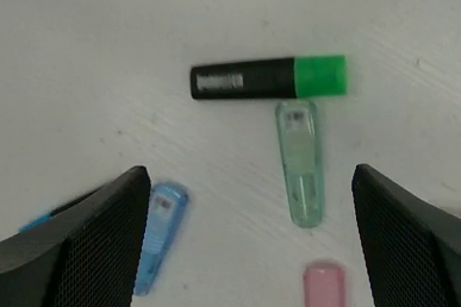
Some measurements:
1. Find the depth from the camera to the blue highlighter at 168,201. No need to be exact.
33 centimetres
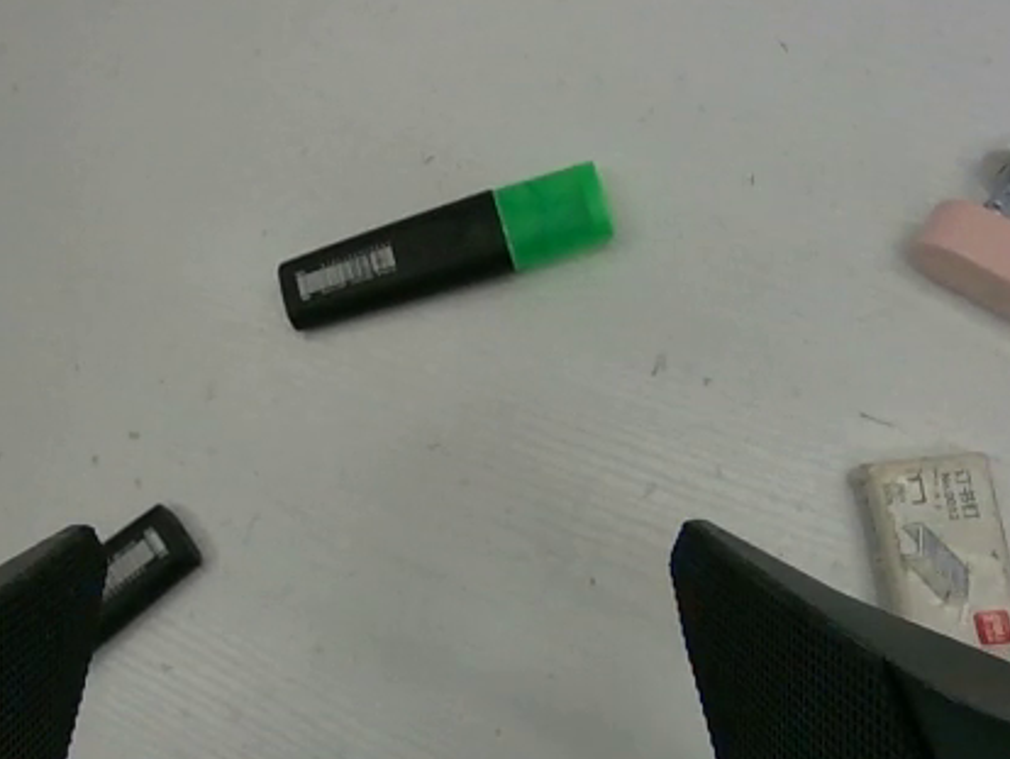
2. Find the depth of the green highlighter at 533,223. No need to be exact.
29 centimetres
